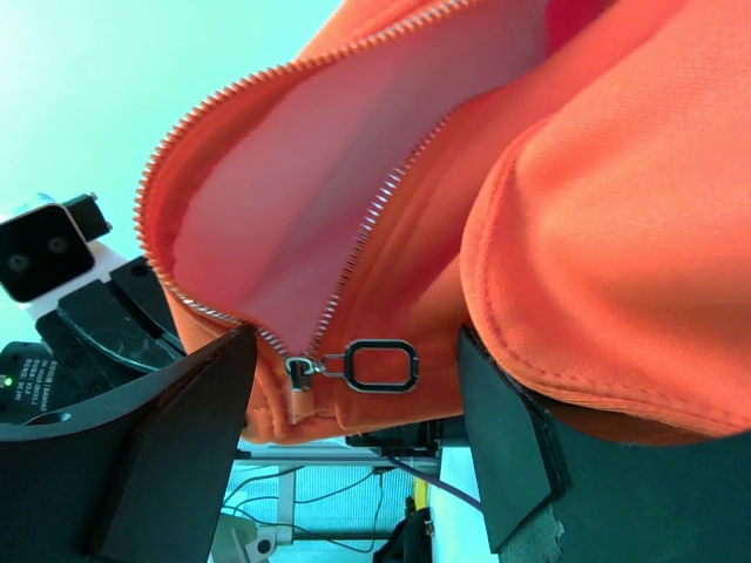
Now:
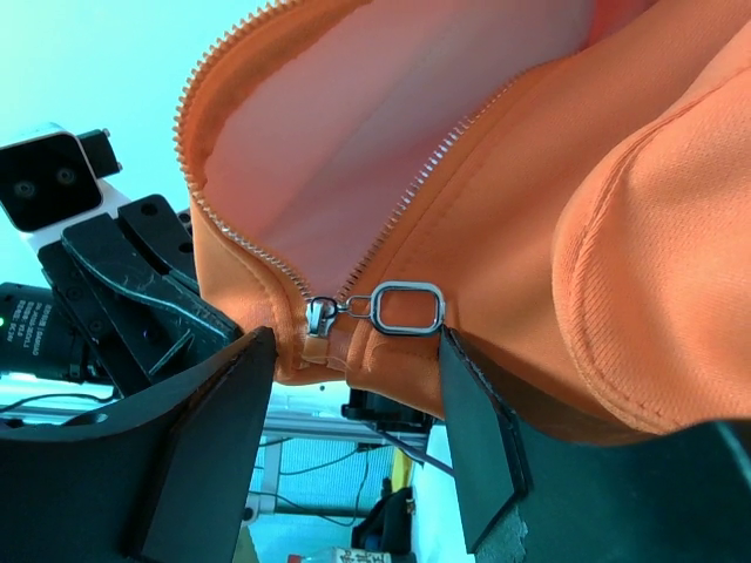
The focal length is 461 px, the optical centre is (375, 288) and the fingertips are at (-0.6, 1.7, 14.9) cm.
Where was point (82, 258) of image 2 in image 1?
[78, 327]
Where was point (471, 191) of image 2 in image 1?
[421, 231]
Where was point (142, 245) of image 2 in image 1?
[135, 308]
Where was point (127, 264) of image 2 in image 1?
[121, 330]
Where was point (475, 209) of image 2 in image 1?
[428, 252]
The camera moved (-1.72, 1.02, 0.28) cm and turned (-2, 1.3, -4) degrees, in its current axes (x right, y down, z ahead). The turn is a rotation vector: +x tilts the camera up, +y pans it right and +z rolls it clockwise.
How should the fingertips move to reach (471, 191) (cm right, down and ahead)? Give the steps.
Match in image 1: (421, 231)
Lens distortion: small
Corrected for the turn = (421, 231) rotated by (2, -1.3, 4) degrees = (415, 218)
Shift in x = 415 - 471 = -56 px
Pixels from centre = 415 - 375 = 40 px
Depth = (focal length * move right - pixels from centre * move ahead) / shift = (461 * (-1.72) - 40 * 0.28) / (-56) = (-792.92 - 11.2) / (-56) = -804.12 / (-56) = 14.4 cm
Right of the camera = (x - centre x) * depth / focal length = (471 - 375) * 14.4 / 461 = 3.0 cm
Down from the camera = (y - centre y) * depth / focal length = (191 - 288) * 14.4 / 461 = -3.0 cm
From the fingertips = (right, down, depth) - fingertips = (3.0, -3.0, 14.4) - (-0.6, 1.7, 14.9) = (3.6, -4.7, -0.5) cm
Between the fingers? no
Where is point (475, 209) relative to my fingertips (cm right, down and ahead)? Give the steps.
Match in image 1: (428, 252)
Lens distortion: small
Corrected for the turn = (428, 252) rotated by (2, -1.3, 4) degrees = (421, 239)
Shift in x = 421 - 475 = -54 px
Pixels from centre = 421 - 375 = 46 px
Depth = (focal length * move right - pixels from centre * move ahead) / shift = (461 * (-1.72) - 46 * 0.28) / (-54) = (-792.92 - 12.88) / (-54) = -805.8 / (-54) = 14.9 cm
Right of the camera = (x - centre x) * depth / focal length = (475 - 375) * 14.9 / 461 = 3.2 cm
Down from the camera = (y - centre y) * depth / focal length = (209 - 288) * 14.9 / 461 = -2.6 cm
From the fingertips = (right, down, depth) - fingertips = (3.2, -2.6, 14.9) - (-0.6, 1.7, 14.9) = (3.8, -4.3, 0.0) cm
Between the fingers? no
